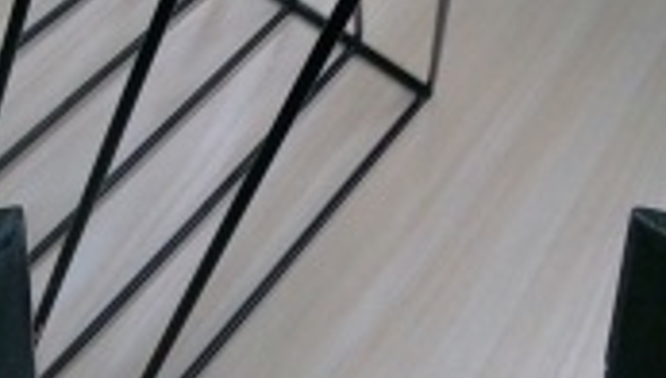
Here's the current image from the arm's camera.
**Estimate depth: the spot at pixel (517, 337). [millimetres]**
286

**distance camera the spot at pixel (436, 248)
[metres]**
0.296

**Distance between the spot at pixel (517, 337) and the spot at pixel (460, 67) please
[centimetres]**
11.2

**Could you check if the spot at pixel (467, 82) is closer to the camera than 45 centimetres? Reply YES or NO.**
YES

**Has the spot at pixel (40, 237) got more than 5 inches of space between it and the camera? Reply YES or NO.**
YES

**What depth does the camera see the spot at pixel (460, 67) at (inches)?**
13.4

